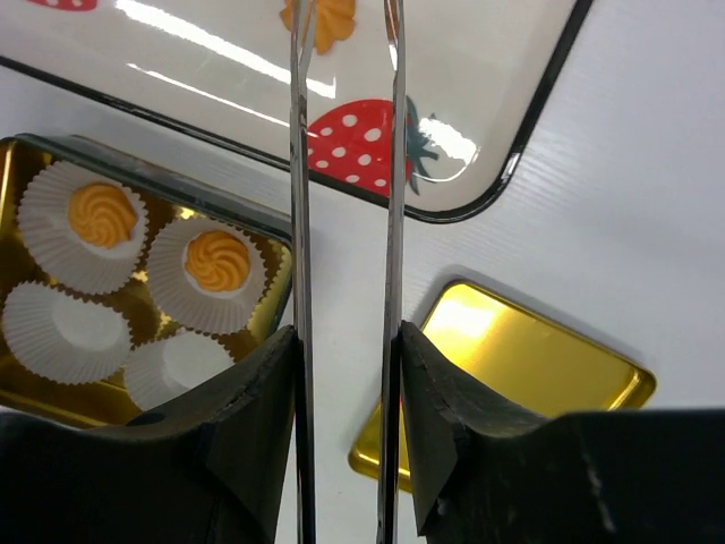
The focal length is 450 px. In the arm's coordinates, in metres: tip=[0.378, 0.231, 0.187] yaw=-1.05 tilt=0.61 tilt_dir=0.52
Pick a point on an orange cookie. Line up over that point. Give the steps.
Orange cookie: at (333, 28)
Going straight down, the gripper lands at: (357, 243)
Error right in the image ≈ -0.011 m
Error up in the image ≈ 0.127 m
Image right, in the arm's axes = (cos(yaw), sin(yaw)) = (cos(-1.05), sin(-1.05)) = (0.498, -0.867)
Image up, in the arm's axes = (-sin(yaw), cos(yaw)) = (0.867, 0.498)
Move = error right · image right + error up · image up = -0.011 · (0.498, -0.867) + 0.127 · (0.867, 0.498) = (0.105, 0.073) m
Goal = tip + move = (0.378, 0.231) + (0.105, 0.073) = (0.483, 0.304) m
Distance to move = √(0.105² + 0.073²) = 0.128 m
Lined up already (within 0.02 m)? 0.128 ≥ 0.02, so no
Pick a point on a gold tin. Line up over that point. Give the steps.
Gold tin: at (545, 367)
Going straight down, the gripper lands at: (357, 243)
Error right in the image ≈ 0.135 m
Error up in the image ≈ -0.094 m
Image right, in the arm's axes = (cos(yaw), sin(yaw)) = (cos(-1.05), sin(-1.05)) = (0.498, -0.867)
Image up, in the arm's axes = (-sin(yaw), cos(yaw)) = (0.867, 0.498)
Move = error right · image right + error up · image up = 0.135 · (0.498, -0.867) + (-0.094) · (0.867, 0.498) = (-0.014, -0.164) m
Goal = tip + move = (0.378, 0.231) + (-0.014, -0.164) = (0.364, 0.067) m
Distance to move = √((-0.014)² + (-0.164)²) = 0.165 m
Lined up already (within 0.02 m)? 0.165 ≥ 0.02, so no
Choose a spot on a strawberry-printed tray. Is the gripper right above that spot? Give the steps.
Strawberry-printed tray: at (199, 67)
Going straight down, the gripper lands at: (357, 243)
Error right in the image ≈ -0.090 m
Error up in the image ≈ 0.110 m
Image right, in the arm's axes = (cos(yaw), sin(yaw)) = (cos(-1.05), sin(-1.05)) = (0.498, -0.867)
Image up, in the arm's axes = (-sin(yaw), cos(yaw)) = (0.867, 0.498)
Move = error right · image right + error up · image up = -0.090 · (0.498, -0.867) + 0.110 · (0.867, 0.498) = (0.051, 0.133) m
Goal = tip + move = (0.378, 0.231) + (0.051, 0.133) = (0.429, 0.364) m
Distance to move = √(0.051² + 0.133²) = 0.142 m
Lined up (within 0.02 m)? 0.142 ≥ 0.02, so no
